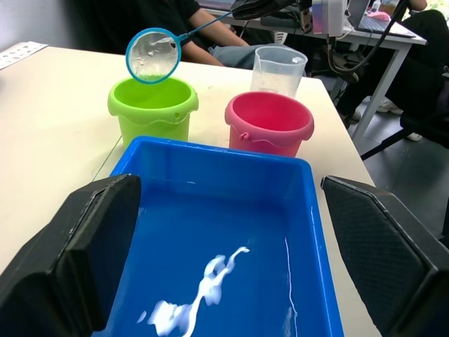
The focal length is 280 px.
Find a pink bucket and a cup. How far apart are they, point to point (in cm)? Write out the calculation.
Pink bucket: pixel (269, 122), depth ≈ 40.3 cm
Cup: pixel (270, 70), depth ≈ 43.8 cm
Offset in the image plane ≈ 8.9 cm
Depth offset = 43.8 - 40.3 = 3.5 cm
Total distance = √(offset in the image plane² + depth offset²) = √(8.9² + 3.5²) = 9.6 cm
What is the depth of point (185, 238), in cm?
27.1
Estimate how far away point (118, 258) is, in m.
0.074
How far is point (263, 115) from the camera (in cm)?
39.6
